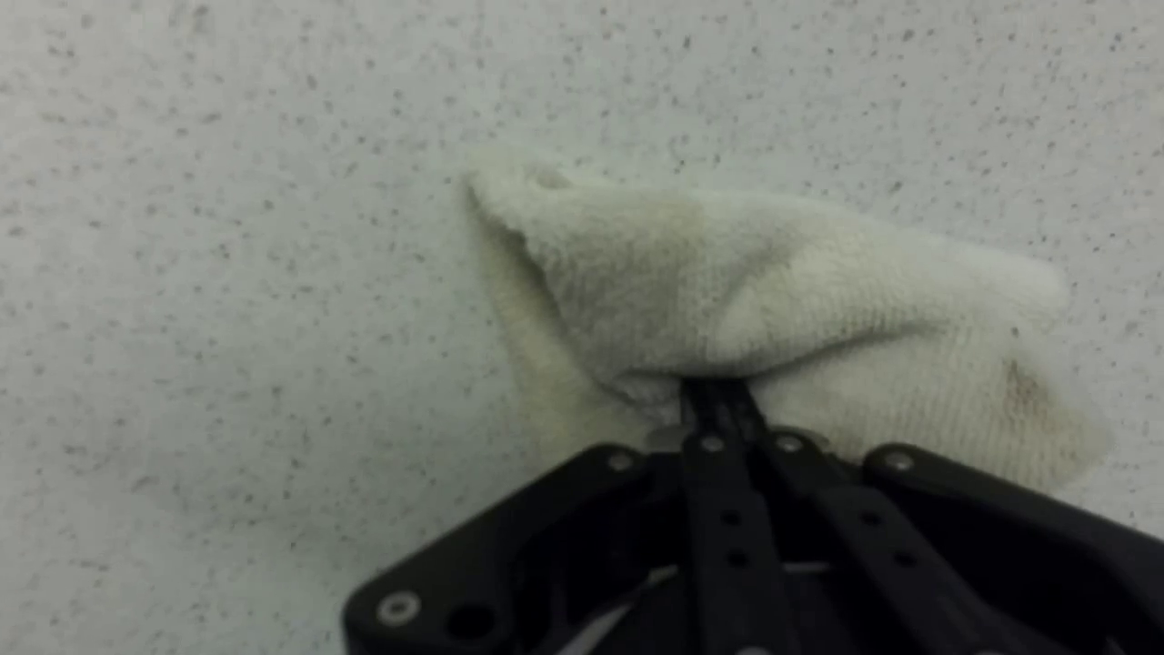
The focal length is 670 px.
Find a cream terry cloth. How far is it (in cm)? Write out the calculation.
Location: (878, 321)
Endpoints: (495, 306), (1045, 334)
Size in pixels = √((1045 − 495)² + (334 − 306)²) = 551 px
Physical size ≈ 12.9 cm
Distance = focal length × physical size / size in pixels = 670 × 12.9 / 551 = 15.7 cm
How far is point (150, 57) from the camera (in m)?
0.137
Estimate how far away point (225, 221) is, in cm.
14.8
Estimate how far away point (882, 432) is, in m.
0.152
